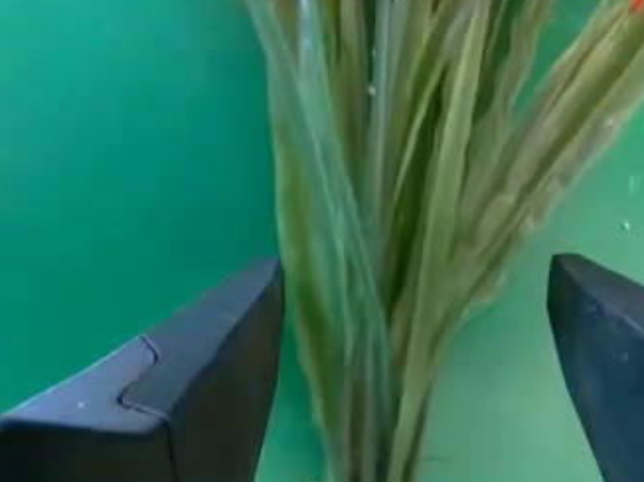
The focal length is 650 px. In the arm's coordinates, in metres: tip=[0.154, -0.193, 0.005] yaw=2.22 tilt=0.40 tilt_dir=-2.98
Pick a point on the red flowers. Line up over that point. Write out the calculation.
Red flowers: at (415, 224)
Spot straight below the gripper: (433, 286)
Gap right in the picture ≈ -0.003 m
Gap up in the picture ≈ 0.011 m
Picture right, in the arm's axes = (cos(yaw), sin(yaw)) = (cos(2.22), sin(2.22)) = (-0.605, 0.797)
Picture up, in the arm's axes = (-sin(yaw), cos(yaw)) = (-0.797, -0.605)
Move = gap right * picture right + gap up * picture up = -0.003 * (-0.605, 0.797) + 0.011 * (-0.797, -0.605) = (-0.007, -0.009) m
Goal = tip + move = (0.154, -0.193) + (-0.007, -0.009) = (0.147, -0.202) m
Distance to move = sqrt((-0.007)^2 + (-0.009)^2) = 0.011 m
Lined up before the move (within 0.02 m)? 0.011 < 0.02, so yes
